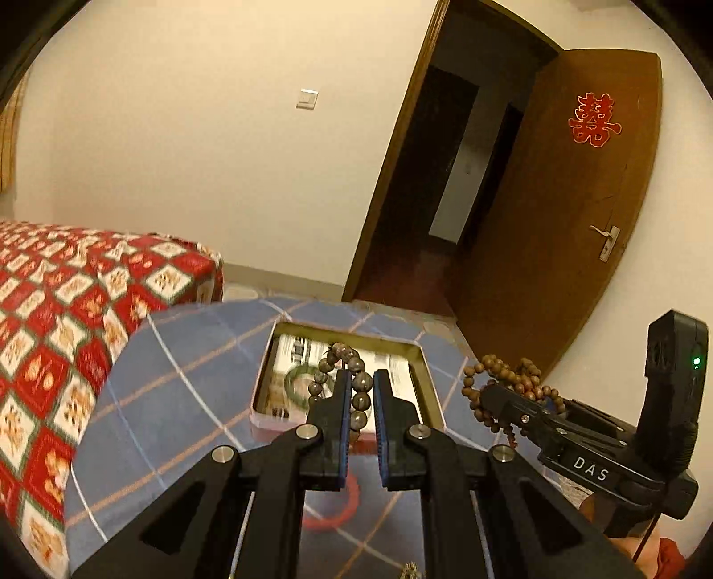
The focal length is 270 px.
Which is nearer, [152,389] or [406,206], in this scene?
[152,389]

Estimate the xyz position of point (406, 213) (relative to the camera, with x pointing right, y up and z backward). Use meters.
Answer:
(0.527, 1.048, -2.925)

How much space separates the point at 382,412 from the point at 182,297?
1.407 feet

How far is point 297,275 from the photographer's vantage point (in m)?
1.508

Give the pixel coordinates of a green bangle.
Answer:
(293, 377)

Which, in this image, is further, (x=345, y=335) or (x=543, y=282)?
(x=543, y=282)

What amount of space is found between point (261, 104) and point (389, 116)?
1.992 feet

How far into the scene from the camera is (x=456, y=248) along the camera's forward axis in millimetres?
3231

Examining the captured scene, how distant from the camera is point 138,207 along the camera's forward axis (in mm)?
1104

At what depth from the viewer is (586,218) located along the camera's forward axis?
0.829 m

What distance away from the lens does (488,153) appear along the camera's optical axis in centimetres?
256.9

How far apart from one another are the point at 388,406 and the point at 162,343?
1.033ft

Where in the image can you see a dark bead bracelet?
(362, 381)

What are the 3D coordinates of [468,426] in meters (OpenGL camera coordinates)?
(0.144, -0.157, -0.316)

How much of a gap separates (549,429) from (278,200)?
137.9cm

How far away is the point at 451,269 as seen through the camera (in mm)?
2696

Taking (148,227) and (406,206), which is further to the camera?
(406,206)

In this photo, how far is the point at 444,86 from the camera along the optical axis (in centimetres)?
211.2

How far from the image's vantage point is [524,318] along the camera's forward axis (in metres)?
1.190
